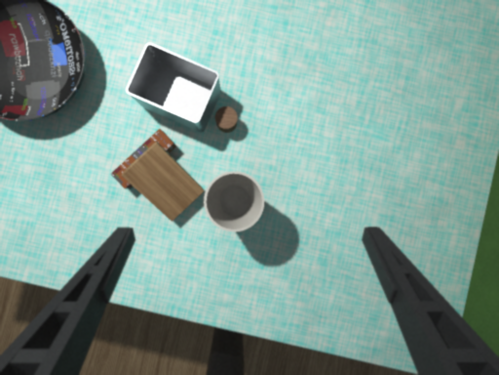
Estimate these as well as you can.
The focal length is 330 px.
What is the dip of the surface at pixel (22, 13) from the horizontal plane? ~45°
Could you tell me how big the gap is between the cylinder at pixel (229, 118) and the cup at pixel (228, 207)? ~3.1 inches
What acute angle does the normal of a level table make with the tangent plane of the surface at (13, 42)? ~63°
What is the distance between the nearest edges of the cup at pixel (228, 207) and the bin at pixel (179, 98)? ~3.4 inches
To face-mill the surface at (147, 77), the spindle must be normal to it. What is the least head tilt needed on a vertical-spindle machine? ~89°
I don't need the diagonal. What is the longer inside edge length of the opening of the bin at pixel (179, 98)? ~4.2 inches
